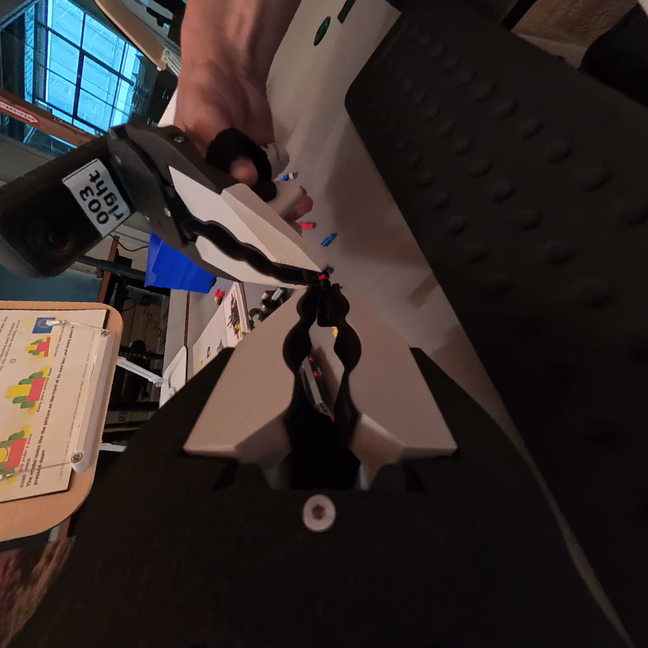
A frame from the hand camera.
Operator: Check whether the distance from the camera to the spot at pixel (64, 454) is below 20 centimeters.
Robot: no
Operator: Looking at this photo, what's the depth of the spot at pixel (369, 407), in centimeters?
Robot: Somewhere near 7.4 centimeters.
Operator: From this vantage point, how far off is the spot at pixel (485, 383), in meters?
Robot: Somewhere near 0.143 meters.
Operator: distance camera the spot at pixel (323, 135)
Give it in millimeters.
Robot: 319 millimeters from the camera.
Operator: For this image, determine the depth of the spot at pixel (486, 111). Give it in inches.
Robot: Approximately 5.9 inches.
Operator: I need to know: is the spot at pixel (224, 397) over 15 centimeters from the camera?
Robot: no
